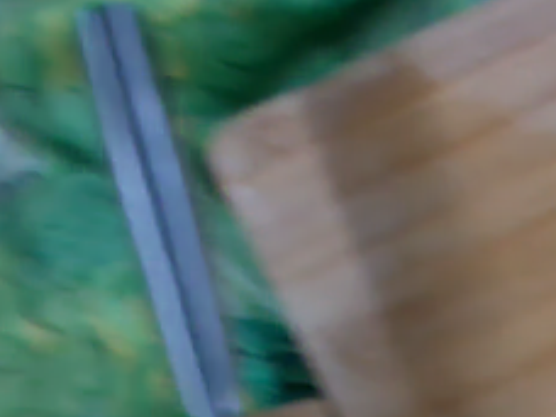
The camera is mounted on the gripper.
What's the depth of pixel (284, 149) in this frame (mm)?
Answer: That's 383 millimeters.
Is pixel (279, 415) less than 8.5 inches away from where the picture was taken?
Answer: Nope
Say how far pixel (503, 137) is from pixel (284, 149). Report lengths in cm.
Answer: Estimated: 7.5 centimeters.
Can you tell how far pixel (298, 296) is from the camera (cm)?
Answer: Somewhere near 38.1 centimeters.
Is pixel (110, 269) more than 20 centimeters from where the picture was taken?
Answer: Yep
